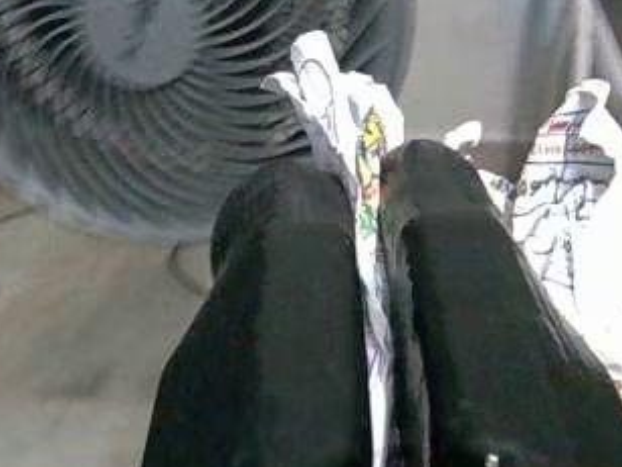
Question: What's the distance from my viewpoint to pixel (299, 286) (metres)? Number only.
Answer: 0.065

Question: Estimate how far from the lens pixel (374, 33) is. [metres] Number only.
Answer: 0.389

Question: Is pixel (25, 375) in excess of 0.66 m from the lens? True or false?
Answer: true

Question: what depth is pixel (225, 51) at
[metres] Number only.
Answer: 0.392

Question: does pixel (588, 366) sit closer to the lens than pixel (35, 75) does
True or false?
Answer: true

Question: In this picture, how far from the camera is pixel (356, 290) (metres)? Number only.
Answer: 0.068

